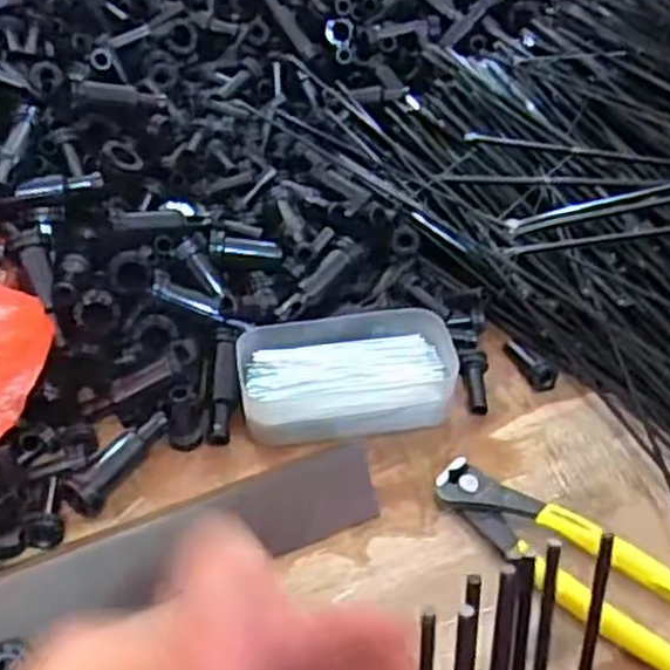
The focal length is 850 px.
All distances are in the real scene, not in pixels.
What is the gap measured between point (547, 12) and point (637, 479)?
0.41 m

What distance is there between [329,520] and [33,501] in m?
0.15

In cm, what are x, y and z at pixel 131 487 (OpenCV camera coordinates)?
(-10.7, 8.1, 44.4)

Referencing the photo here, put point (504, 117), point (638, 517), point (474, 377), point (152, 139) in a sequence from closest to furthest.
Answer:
point (638, 517)
point (474, 377)
point (152, 139)
point (504, 117)

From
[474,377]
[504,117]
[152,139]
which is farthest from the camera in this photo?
[504,117]

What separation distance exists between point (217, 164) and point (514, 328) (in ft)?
0.74

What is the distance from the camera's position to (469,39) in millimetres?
686

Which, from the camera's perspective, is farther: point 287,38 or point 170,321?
point 287,38

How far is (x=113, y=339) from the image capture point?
492 millimetres

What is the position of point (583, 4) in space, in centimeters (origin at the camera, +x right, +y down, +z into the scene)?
(20.1, -26.7, 69.4)

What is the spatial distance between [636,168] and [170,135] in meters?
0.31

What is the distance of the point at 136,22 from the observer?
0.61 m

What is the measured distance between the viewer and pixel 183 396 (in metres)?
0.45

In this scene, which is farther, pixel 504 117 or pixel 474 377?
pixel 504 117

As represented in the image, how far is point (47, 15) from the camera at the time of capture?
1.868ft

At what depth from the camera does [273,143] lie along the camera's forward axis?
1.979 ft

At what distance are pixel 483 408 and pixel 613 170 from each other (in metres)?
0.20

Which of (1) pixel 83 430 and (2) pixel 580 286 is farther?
(2) pixel 580 286

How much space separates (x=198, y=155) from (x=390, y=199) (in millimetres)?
130

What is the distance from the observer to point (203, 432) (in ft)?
1.52

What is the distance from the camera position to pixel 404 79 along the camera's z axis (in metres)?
0.68

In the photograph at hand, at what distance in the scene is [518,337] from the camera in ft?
1.71

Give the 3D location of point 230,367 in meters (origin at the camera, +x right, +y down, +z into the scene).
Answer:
(-0.059, 0.018, 0.478)
